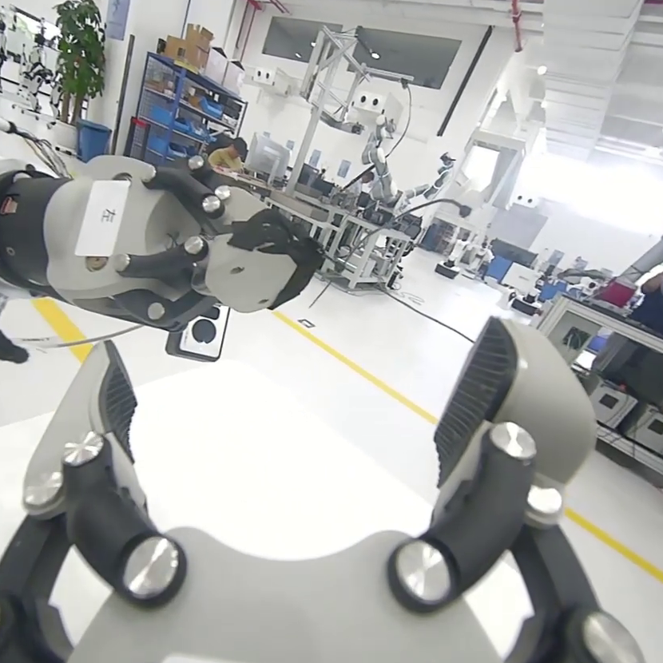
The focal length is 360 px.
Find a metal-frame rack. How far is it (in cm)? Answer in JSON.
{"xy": [183, 108], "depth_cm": 478.8}
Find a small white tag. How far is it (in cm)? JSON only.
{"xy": [105, 211], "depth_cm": 16.4}
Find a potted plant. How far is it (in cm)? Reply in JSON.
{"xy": [80, 44], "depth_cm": 446.0}
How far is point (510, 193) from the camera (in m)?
6.242
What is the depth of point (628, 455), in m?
2.705
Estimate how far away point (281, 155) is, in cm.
441.1
